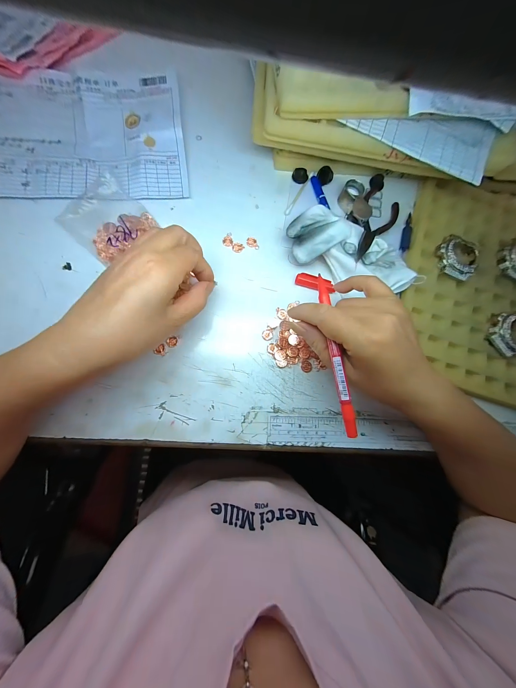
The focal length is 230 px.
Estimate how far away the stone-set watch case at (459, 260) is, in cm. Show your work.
Opposite edges: (457, 235), (457, 280)
Physical size: about 5.2 cm
Size in the image = 280 - 235 = 45 px
Distance = focal length * physical size / size in the image = 230 * 5.2 / 45 = 26.6 cm
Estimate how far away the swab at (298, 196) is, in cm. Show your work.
Opposite edges: (308, 175), (285, 216)
Physical size: about 5.7 cm
Size in the image = sqrt((308 - 285)^2 + (216 - 175)^2) = 47 px
Distance = focal length * physical size / size in the image = 230 * 5.7 / 47 = 27.9 cm
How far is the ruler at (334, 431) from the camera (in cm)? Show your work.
Opposite edges: (267, 429), (423, 436)
Physical size: about 16.3 cm
Size in the image = sqrt((423 - 267)^2 + (436 - 429)^2) = 156 px
Distance = focal length * physical size / size in the image = 230 * 16.3 / 156 = 24.0 cm
